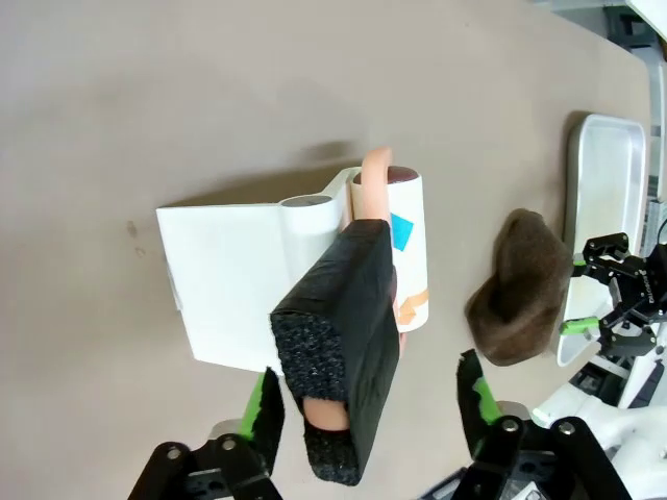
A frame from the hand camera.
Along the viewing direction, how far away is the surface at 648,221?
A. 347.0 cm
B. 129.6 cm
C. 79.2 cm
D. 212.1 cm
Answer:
B. 129.6 cm
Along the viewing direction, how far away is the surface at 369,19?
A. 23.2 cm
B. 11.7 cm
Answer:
A. 23.2 cm
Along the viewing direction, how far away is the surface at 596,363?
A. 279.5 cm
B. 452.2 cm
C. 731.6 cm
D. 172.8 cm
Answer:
D. 172.8 cm
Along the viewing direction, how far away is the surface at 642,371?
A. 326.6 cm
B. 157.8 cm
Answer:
B. 157.8 cm
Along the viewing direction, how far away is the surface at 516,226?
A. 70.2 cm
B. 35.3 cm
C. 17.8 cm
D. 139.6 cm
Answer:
B. 35.3 cm
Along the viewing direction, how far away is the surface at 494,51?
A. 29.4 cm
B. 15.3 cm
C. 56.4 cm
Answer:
A. 29.4 cm
